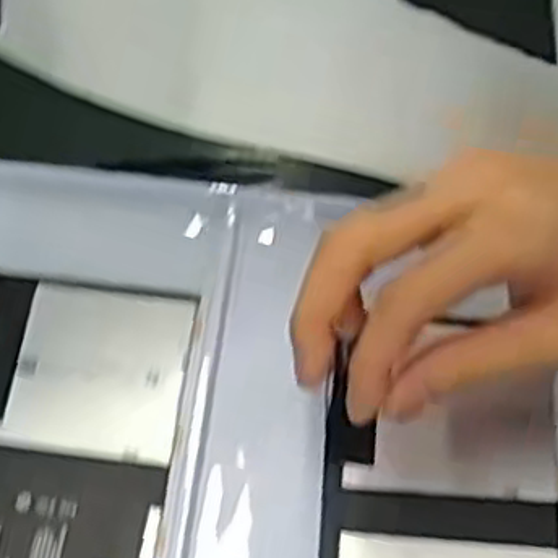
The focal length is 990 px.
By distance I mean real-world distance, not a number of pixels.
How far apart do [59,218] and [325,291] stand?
0.536 feet

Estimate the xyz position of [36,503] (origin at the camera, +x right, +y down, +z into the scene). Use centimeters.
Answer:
(-9.6, 8.9, 38.2)

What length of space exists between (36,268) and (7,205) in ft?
0.113

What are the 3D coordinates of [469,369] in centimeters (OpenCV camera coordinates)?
(6.2, 3.0, 32.7)

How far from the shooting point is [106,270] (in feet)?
1.434

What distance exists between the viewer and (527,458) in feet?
1.302

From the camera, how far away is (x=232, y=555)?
0.373 m

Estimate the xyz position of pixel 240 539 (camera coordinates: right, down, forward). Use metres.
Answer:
(-0.015, 0.100, 0.376)

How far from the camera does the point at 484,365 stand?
0.327 metres

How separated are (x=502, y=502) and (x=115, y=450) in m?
0.154

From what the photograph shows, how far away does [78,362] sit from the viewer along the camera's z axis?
0.415 meters

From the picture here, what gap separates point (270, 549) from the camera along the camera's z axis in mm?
374

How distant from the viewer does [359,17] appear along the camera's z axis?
0.425m

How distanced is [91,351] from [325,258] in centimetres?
13.0

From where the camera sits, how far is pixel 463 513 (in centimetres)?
38.5

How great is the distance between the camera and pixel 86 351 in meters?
0.418
